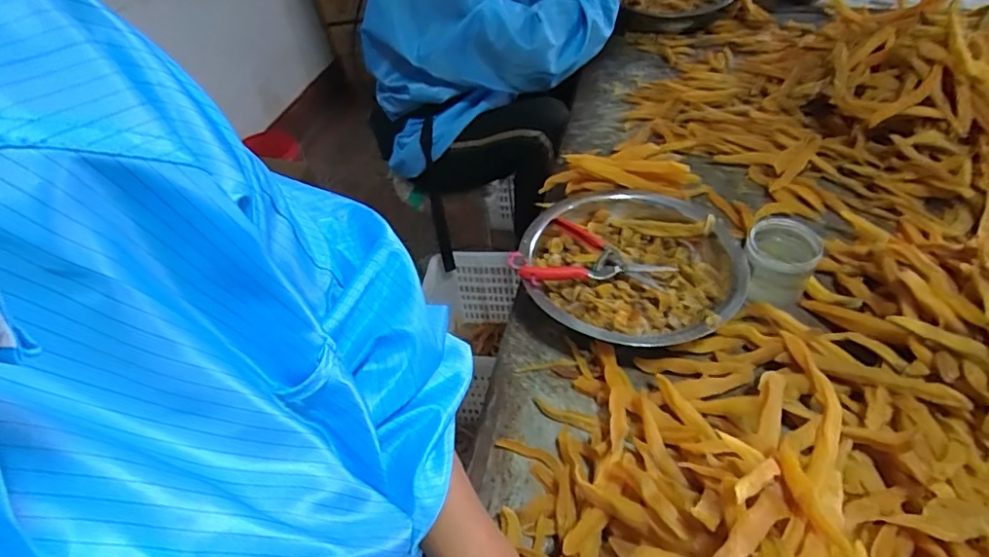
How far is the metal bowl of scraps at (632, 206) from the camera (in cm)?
70.5
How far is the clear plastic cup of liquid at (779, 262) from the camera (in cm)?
68.6
